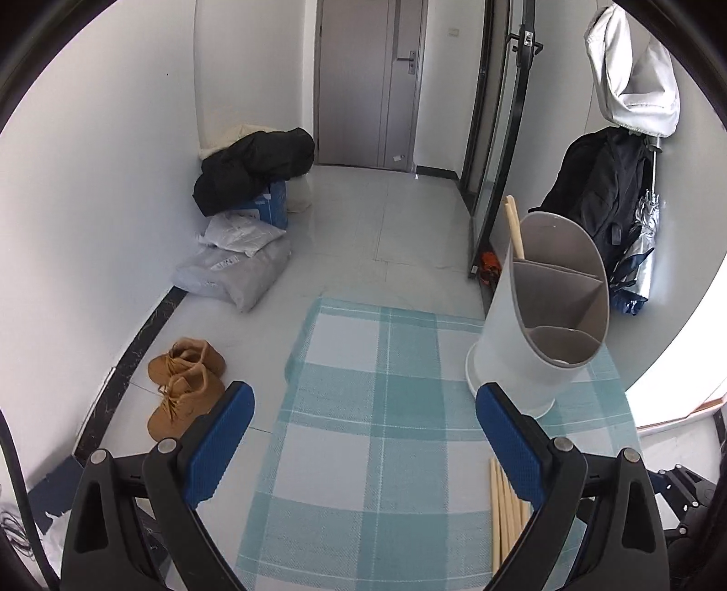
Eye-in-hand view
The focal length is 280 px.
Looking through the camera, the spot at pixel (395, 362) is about 0.294 meters away.
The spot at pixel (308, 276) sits 1.077 meters from the camera.
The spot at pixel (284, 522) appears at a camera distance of 0.160 meters.
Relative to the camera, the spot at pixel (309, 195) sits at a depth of 1.569 meters.
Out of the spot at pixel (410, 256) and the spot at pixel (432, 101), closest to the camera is the spot at pixel (410, 256).
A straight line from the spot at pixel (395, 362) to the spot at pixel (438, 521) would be 0.169 meters long.
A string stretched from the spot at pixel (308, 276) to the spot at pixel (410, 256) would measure 0.454 meters.
